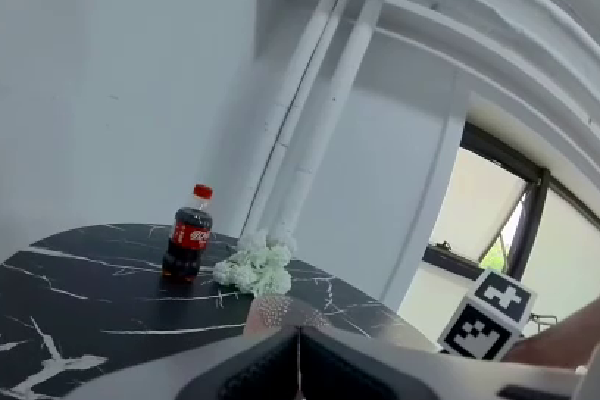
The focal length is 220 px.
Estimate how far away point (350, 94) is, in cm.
95.8
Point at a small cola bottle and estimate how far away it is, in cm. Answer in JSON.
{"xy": [187, 237], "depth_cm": 31.8}
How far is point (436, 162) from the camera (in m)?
0.94
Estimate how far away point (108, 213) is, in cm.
56.9
